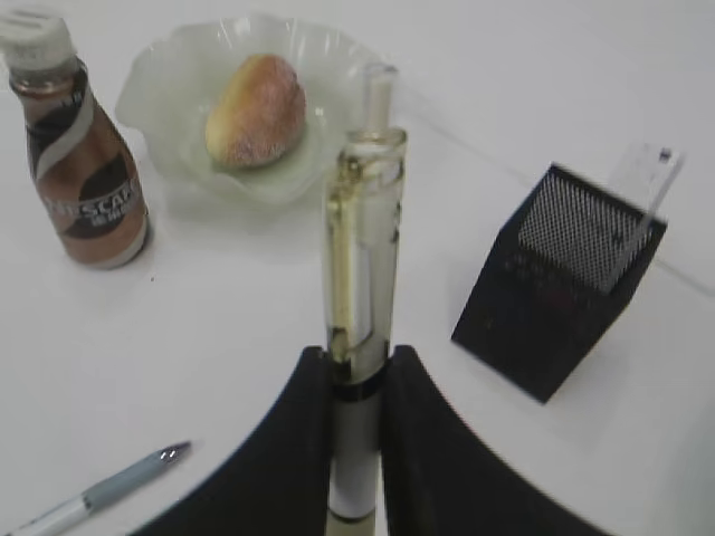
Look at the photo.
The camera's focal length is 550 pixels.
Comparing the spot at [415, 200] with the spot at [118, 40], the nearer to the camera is the spot at [415, 200].
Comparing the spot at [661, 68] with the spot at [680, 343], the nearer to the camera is the spot at [680, 343].
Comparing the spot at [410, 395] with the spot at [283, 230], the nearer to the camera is the spot at [410, 395].
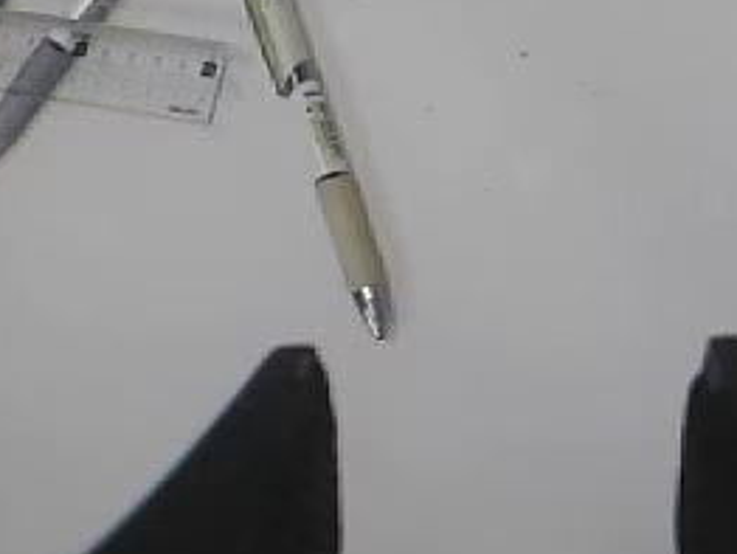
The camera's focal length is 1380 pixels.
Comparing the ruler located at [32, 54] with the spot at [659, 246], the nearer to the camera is the spot at [659, 246].
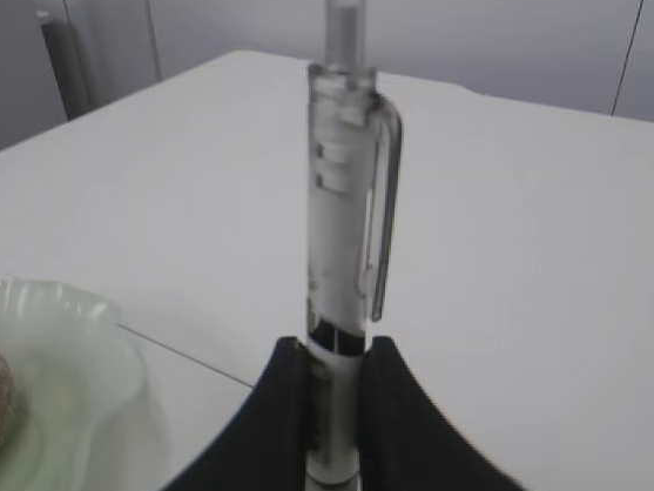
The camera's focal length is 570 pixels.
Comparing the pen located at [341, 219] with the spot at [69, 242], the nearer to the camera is the pen located at [341, 219].
